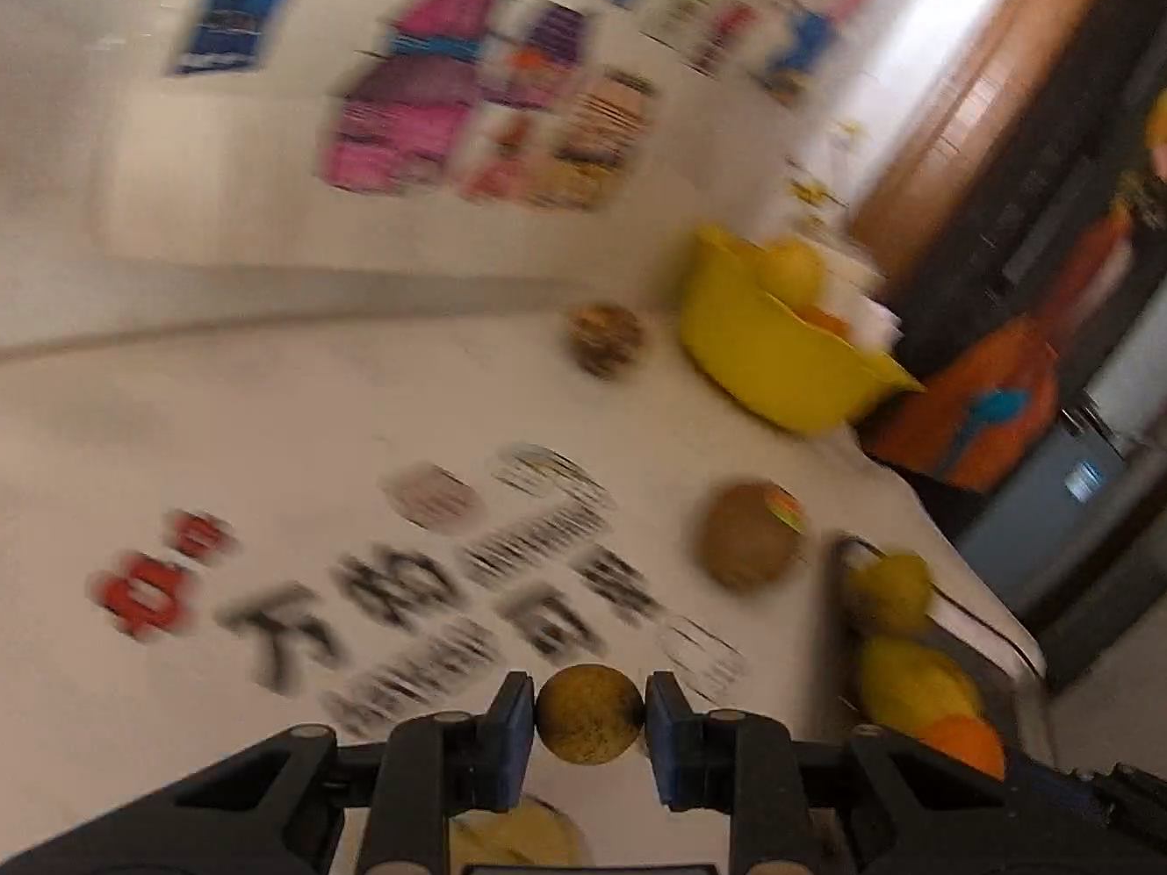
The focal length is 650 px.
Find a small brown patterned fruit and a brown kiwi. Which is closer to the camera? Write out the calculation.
Small brown patterned fruit: at (605, 339), depth ~ 39.2 cm
Brown kiwi: at (746, 538), depth ~ 29.2 cm
Depths: 29.2 < 39.2
Closer to the camera: brown kiwi
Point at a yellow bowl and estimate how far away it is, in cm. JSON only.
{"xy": [785, 344], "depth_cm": 43.6}
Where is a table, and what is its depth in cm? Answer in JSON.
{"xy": [99, 469], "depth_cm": 17.2}
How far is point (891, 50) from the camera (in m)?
0.444
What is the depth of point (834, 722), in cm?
26.3
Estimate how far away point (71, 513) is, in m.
0.156
